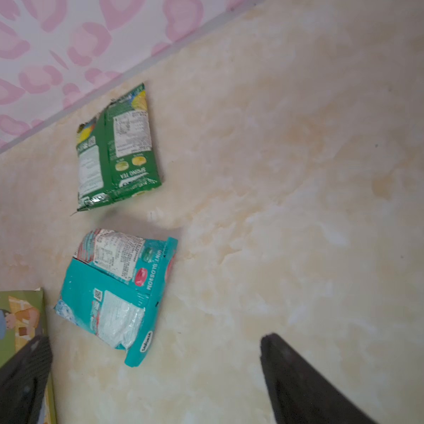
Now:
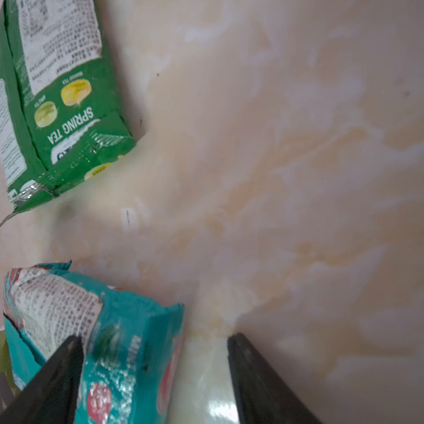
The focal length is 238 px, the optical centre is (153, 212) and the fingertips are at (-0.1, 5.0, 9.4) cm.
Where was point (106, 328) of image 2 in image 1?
[146, 248]
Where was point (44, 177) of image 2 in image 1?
[112, 192]
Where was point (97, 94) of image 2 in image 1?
[148, 163]
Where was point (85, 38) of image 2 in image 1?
[146, 142]
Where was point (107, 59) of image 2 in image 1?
[152, 150]
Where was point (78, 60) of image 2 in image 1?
[142, 149]
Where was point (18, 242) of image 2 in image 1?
[64, 231]
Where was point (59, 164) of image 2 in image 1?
[122, 187]
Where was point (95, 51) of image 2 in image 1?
[149, 147]
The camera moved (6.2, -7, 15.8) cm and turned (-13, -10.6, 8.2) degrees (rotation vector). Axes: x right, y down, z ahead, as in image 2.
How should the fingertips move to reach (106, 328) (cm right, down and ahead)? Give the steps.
Match in image 1: (146, 248)
Lens distortion: small
Without the rotation = (146, 248) rotated by (13, 10.6, -8.2) degrees = (192, 191)
Disparity in y = 191 - 328 = -137 px
Pixels from centre = 191 - 212 = -21 px
Depth = (focal length * move down - pixels from centre * move ahead) / disparity = (238 * (-7) - (-21) * 15.8) / (-137) = (-1666 - (-331.8)) / (-137) = -1334.2 / (-137) = 9.7 cm
Right of the camera: about -1.9 cm
Down from the camera: about 4.4 cm
Offset = (right, down, depth) - fingertips = (-1.9, 4.4, 9.7) - (-0.1, 5.0, 9.4) = (-1.8, -0.6, 0.3) cm
Between the fingers? maybe
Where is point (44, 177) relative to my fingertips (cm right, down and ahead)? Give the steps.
Match in image 1: (112, 192)
Lens distortion: small
Without the rotation = (112, 192) rotated by (13, 10.6, -8.2) degrees = (149, 140)
Disparity in x = 149 - 44 = 105 px
Pixels from centre = 149 - 153 = -4 px
Depth = (focal length * move right - pixels from centre * move ahead) / disparity = (238 * 6.2 - (-4) * 15.8) / 105 = (1475.6 - (-63.2)) / 105 = 1538.8 / 105 = 14.7 cm
Right of the camera: about -6.8 cm
Down from the camera: about -2.0 cm
Offset = (right, down, depth) - fingertips = (-6.8, -2.0, 14.7) - (-0.1, 5.0, 9.4) = (-6.7, -7.0, 5.3) cm
Between the fingers? no
